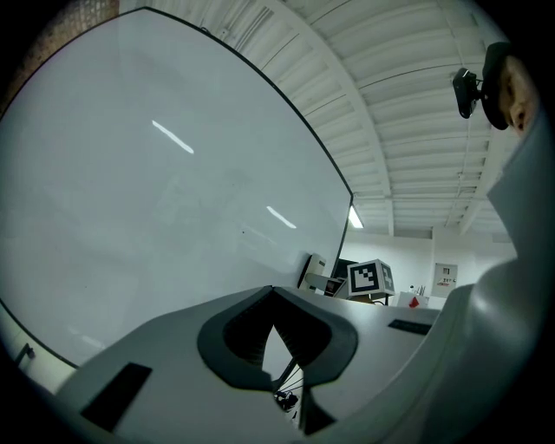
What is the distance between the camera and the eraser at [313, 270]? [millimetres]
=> 346 mm from the camera.
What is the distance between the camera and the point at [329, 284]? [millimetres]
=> 271 mm from the camera.
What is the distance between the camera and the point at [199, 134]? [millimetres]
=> 218 mm from the camera.
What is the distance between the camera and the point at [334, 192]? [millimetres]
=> 498 mm from the camera.
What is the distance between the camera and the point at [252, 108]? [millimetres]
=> 287 mm from the camera.
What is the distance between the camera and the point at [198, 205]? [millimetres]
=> 222 mm from the camera.
